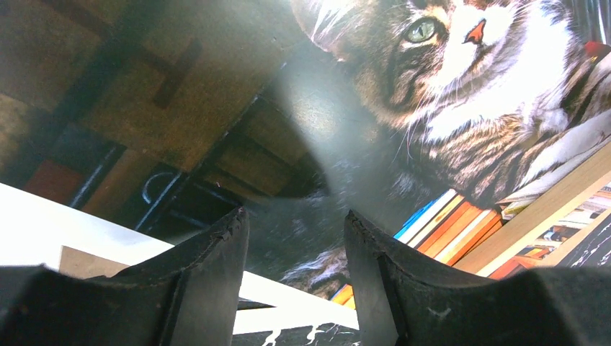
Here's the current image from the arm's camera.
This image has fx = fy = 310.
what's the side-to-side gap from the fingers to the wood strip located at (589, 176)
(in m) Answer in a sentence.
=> The side-to-side move that centers the gripper on the wood strip located at (589, 176) is 0.211 meters to the right.
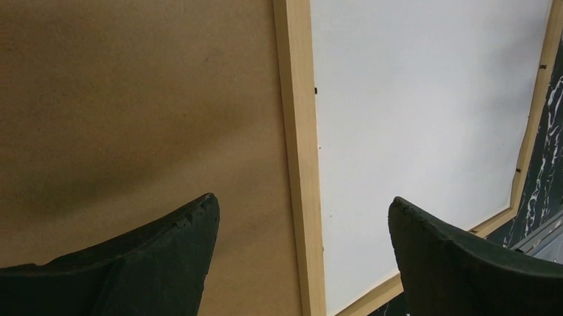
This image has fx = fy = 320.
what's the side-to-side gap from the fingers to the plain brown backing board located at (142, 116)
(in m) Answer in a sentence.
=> The side-to-side move that centers the gripper on the plain brown backing board located at (142, 116) is 0.081 meters to the left.
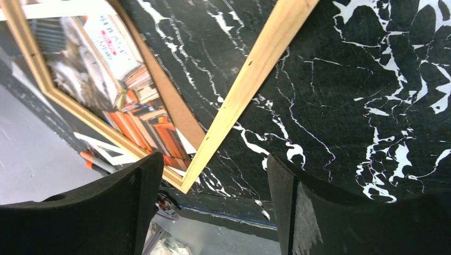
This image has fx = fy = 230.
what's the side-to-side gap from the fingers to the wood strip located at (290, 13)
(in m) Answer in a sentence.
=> The side-to-side move that centers the gripper on the wood strip located at (290, 13) is 0.049 meters to the right.
